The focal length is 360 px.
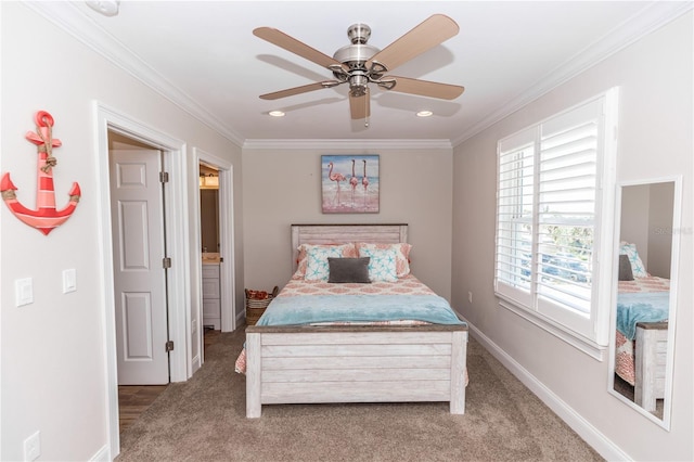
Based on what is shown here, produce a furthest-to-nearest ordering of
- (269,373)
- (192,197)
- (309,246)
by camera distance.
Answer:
(309,246) → (192,197) → (269,373)

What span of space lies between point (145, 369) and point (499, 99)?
12.2ft

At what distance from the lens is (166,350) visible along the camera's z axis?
300 centimetres

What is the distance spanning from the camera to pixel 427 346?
2494mm

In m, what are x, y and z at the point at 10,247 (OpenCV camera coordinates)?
(-1.36, 0.07, 1.45)

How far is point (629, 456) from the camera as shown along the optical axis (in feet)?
6.23

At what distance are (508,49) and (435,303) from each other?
1.75 m

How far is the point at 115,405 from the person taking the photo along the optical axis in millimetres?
2109

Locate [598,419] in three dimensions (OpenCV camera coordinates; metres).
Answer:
(1.49, 1.12, 2.13)

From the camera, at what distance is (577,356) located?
7.58ft

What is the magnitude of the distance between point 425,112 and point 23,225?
3018 mm

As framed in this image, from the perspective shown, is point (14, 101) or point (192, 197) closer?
point (14, 101)

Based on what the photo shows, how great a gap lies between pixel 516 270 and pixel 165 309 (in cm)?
295

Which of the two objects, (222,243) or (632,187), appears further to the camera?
(222,243)

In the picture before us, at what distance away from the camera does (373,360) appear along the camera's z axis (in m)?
2.50

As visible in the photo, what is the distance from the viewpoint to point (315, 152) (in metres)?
4.68

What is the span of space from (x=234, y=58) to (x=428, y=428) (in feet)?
8.77

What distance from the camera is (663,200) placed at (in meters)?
1.69

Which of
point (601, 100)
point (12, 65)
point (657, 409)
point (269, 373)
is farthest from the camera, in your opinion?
point (269, 373)

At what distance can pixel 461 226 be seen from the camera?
4434 millimetres

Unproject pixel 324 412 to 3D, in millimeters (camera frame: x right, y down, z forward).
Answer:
(-158, 1290, 2547)

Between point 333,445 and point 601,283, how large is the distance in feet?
6.09

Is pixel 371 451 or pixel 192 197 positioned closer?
pixel 371 451
